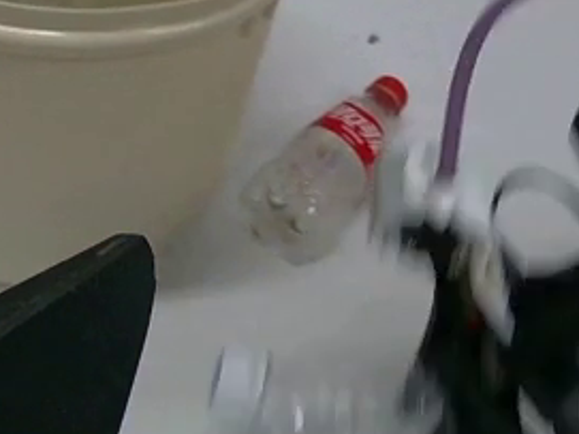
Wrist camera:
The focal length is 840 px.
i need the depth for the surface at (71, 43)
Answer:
roughly 316 mm
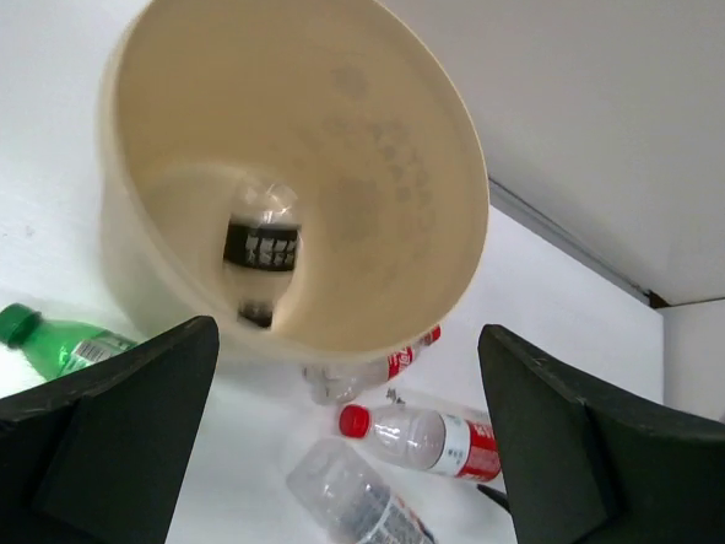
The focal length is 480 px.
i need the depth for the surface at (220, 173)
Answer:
roughly 484 mm
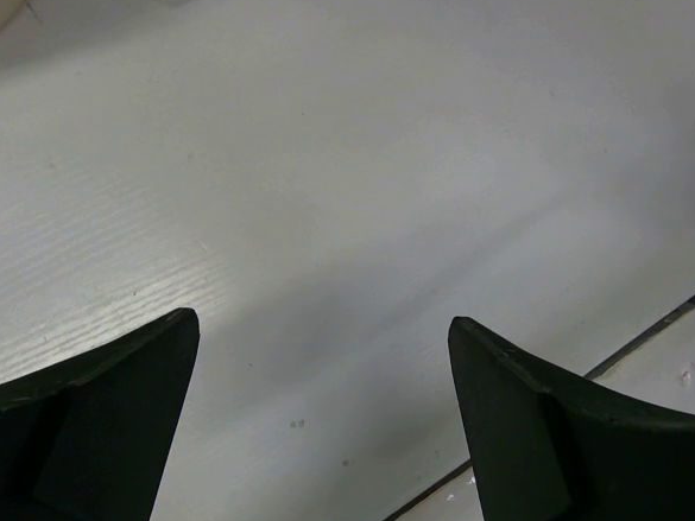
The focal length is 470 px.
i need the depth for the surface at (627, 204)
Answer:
roughly 368 mm
